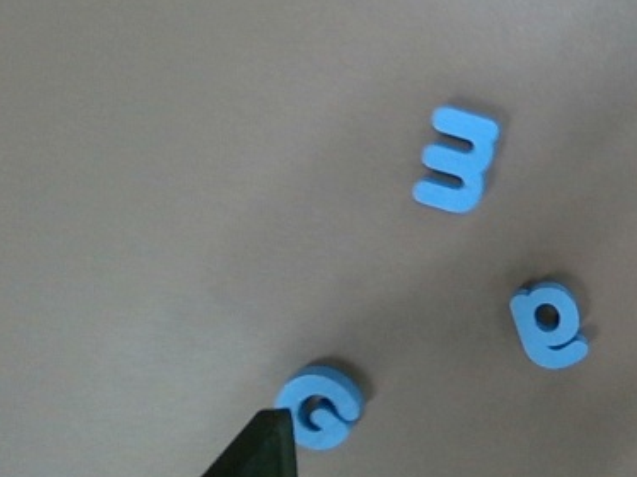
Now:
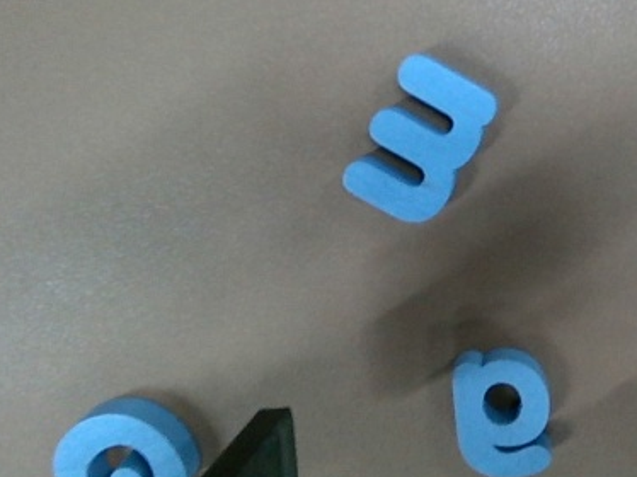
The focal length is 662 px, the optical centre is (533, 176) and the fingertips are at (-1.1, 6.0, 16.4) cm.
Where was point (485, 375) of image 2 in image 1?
[532, 300]
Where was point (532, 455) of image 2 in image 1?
[574, 348]
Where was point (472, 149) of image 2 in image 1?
[489, 158]
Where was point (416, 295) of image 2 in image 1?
[476, 259]
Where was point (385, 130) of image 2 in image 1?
[432, 158]
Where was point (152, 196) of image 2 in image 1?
[293, 232]
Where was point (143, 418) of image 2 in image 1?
[324, 374]
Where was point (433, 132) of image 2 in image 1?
[462, 153]
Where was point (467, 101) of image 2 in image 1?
[479, 129]
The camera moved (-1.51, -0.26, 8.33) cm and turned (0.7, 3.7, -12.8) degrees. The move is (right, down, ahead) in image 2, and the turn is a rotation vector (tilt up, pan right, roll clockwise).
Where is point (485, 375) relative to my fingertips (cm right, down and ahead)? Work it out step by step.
Same point in image 1: (532, 300)
Lens distortion: small
Without the rotation = (532, 300) rotated by (-0.7, -3.7, 12.8) degrees = (461, 301)
Parallax in y = 301 − 375 = -74 px
Pixels from centre = 301 − 176 = 125 px
Depth = (focal length × move down − pixels from centre × move ahead) ÷ parallax = (662 × (-0.26) − 125 × 8.33) ÷ (-74) = (-172.12 − 1041.25) ÷ (-74) = -1213.37 ÷ (-74) = 16.4 cm
Right of the camera = (x − centre x) × depth ÷ focal length = (485 − 533) × 16.4 ÷ 662 = -1.2 cm
Down from the camera = (y − centre y) × depth ÷ focal length = (375 − 176) × 16.4 ÷ 662 = 4.9 cm
From the fingertips = (right, down, depth) − fingertips = (-1.2, 4.9, 16.4) − (-1.1, 6.0, 16.4) = (-0.1, -1.1, 0.0) cm
Between the fingers? maybe
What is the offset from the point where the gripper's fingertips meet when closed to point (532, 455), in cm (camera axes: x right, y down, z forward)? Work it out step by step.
Same point in image 1: (574, 348)
Lens distortion: small
Without the rotation = (574, 348) rotated by (-0.7, -3.7, 12.8) degrees = (491, 357)
Parallax in y = 357 − 455 = -98 px
Pixels from centre = 357 − 176 = 181 px
Depth = (focal length × move down − pixels from centre × move ahead) ÷ parallax = (662 × (-0.26) − 181 × 8.33) ÷ (-98) = (-172.12 − 1507.73) ÷ (-98) = -1679.85 ÷ (-98) = 17.1 cm
Right of the camera = (x − centre x) × depth ÷ focal length = (532 − 533) × 17.1 ÷ 662 = 0.0 cm
Down from the camera = (y − centre y) × depth ÷ focal length = (455 − 176) × 17.1 ÷ 662 = 7.2 cm
From the fingertips = (right, down, depth) − fingertips = (0.0, 7.2, 17.1) − (-1.1, 6.0, 16.4) = (1.1, 1.2, 0.7) cm
Between the fingers? maybe
